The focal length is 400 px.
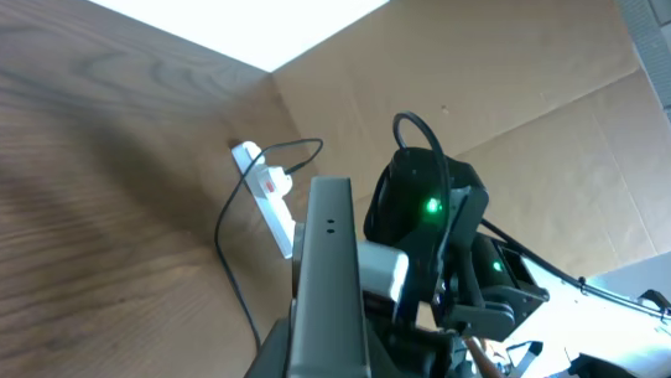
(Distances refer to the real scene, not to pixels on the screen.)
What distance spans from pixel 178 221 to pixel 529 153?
31.37 inches

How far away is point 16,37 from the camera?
14.55 inches

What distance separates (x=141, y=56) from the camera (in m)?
0.553

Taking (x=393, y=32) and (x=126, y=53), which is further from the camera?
(x=393, y=32)

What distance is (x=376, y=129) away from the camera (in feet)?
3.366

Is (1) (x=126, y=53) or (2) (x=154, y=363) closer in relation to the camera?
(2) (x=154, y=363)

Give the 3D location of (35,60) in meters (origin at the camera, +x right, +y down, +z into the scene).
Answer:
(-0.285, -0.122, 0.378)

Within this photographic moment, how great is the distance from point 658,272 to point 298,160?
3.256m

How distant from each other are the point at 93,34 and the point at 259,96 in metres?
0.472

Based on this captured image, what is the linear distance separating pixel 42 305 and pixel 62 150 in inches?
5.74

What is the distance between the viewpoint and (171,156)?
50.9 cm

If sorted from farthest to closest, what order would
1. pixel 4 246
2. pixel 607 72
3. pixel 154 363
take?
pixel 607 72 → pixel 154 363 → pixel 4 246

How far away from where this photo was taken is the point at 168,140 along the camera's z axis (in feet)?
1.713

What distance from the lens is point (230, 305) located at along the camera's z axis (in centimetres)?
48.5

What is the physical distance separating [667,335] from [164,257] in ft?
1.580

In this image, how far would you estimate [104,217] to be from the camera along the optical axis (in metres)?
0.370

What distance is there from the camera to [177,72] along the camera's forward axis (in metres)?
0.624

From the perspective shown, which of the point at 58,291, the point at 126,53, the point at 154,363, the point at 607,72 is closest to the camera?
the point at 58,291

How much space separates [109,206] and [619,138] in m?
0.988

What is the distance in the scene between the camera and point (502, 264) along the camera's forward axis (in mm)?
321

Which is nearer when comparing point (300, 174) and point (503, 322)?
point (503, 322)

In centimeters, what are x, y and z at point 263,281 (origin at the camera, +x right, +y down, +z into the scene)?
(-10.5, 13.4, 57.8)

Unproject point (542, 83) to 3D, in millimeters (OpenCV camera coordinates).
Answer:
(465, -236, 905)
